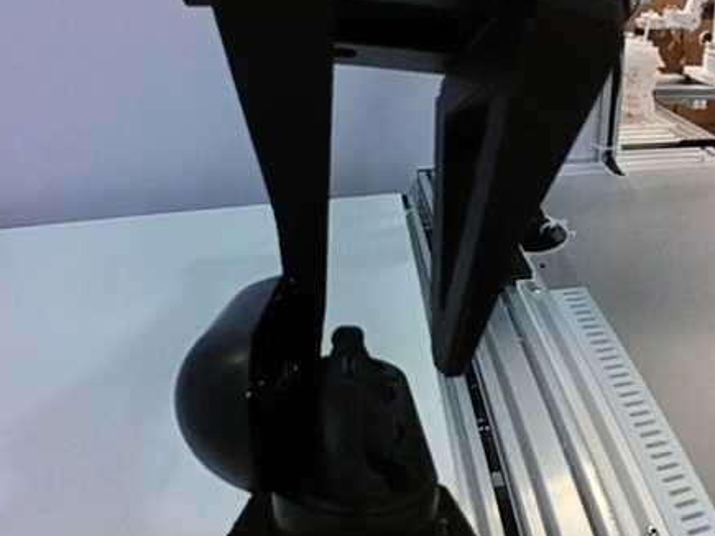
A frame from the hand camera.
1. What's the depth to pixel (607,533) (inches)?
11.9 inches
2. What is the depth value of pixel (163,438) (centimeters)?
40.7 centimeters
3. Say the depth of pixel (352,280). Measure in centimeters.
58.8 centimeters
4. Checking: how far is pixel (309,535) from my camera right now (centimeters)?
6.7 centimeters
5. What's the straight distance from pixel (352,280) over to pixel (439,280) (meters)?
0.464 meters
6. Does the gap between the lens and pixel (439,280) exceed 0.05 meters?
Yes
